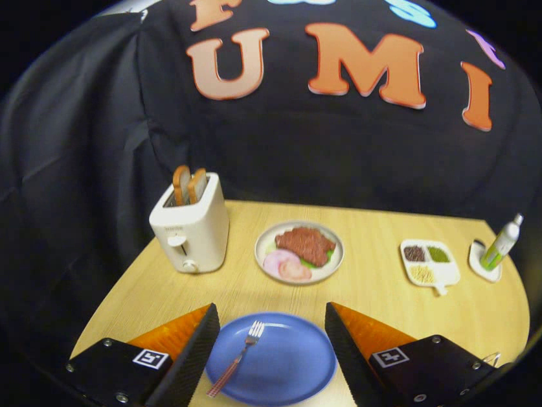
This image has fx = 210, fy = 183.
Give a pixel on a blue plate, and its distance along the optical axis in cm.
(289, 363), 23.2 centimetres
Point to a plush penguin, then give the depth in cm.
I can't see the plush penguin here.
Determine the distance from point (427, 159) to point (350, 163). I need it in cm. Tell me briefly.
Just about 27.1 centimetres.
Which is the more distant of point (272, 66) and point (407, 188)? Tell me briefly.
I think point (407, 188).
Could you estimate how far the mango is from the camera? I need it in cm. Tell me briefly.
No mango in view, so I can't say.
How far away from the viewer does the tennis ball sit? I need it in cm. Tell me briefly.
The camera can't see the tennis ball from here.
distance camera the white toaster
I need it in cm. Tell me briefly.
About 35.7 centimetres from the camera.
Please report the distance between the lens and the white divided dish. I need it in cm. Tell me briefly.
38.2 centimetres.
